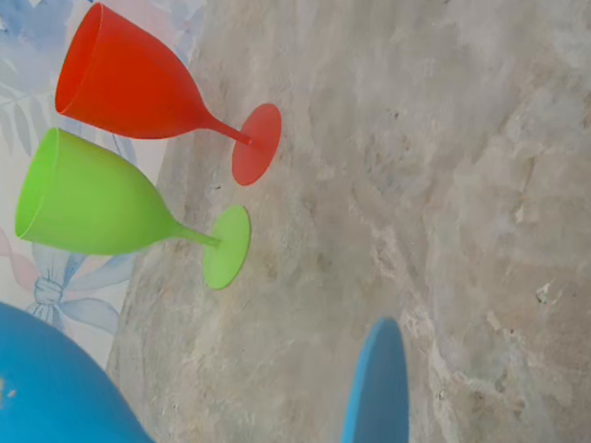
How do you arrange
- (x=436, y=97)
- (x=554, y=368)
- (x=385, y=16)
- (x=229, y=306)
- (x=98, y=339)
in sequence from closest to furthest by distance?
(x=554, y=368) → (x=436, y=97) → (x=385, y=16) → (x=229, y=306) → (x=98, y=339)

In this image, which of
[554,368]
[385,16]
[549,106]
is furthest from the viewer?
[385,16]

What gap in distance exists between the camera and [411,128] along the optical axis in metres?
0.387

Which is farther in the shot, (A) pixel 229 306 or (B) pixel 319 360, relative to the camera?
(A) pixel 229 306

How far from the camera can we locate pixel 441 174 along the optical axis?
1.162 ft

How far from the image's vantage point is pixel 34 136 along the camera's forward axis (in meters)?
0.669

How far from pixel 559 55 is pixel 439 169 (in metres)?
0.090

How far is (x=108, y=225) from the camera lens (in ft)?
1.460

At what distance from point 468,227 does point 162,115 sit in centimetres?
26.0

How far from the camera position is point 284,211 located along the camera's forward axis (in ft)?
1.573

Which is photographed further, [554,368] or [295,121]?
[295,121]

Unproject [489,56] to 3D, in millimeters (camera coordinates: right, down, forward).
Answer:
(119, -93, 349)

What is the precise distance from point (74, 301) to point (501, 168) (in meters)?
0.541

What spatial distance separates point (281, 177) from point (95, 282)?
324 millimetres

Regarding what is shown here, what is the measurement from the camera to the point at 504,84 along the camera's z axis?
0.335 metres

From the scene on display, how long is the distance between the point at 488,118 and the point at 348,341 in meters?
0.157

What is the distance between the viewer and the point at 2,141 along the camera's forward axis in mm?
651

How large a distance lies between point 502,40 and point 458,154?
6.9 centimetres

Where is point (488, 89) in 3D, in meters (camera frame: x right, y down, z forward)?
(0.116, -0.073, 0.343)

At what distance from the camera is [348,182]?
16.76 inches

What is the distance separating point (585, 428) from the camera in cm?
24.6

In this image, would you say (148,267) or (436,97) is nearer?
(436,97)

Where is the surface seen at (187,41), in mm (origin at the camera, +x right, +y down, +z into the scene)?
(-136, -216, 763)
